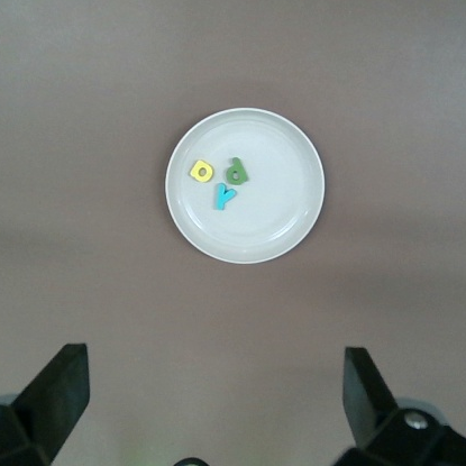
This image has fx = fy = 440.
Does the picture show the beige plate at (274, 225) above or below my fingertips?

Above.

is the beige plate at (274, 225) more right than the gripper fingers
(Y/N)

Y.

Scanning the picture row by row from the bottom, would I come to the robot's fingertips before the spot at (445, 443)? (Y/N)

N.

